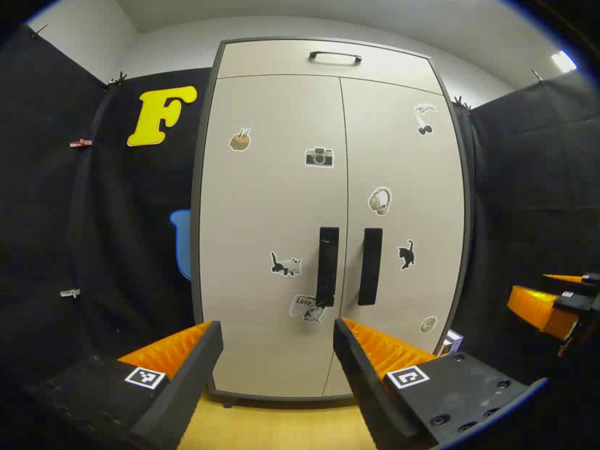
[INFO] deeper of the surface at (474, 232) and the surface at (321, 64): surface at (474, 232)
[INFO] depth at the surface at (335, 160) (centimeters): 38
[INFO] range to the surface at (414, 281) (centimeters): 37
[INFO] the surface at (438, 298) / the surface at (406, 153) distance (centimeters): 31
